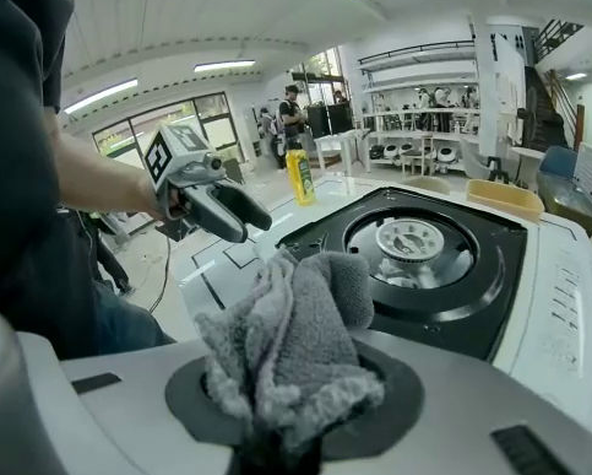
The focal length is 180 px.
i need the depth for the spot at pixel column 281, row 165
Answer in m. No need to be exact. 4.93 m
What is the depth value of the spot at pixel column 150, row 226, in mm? 3789 mm
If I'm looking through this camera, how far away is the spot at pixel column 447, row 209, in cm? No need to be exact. 20 cm
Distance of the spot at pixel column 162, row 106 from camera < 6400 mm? yep
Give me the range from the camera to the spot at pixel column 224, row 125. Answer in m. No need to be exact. 4.59 m
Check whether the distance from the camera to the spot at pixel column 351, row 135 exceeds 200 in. nope
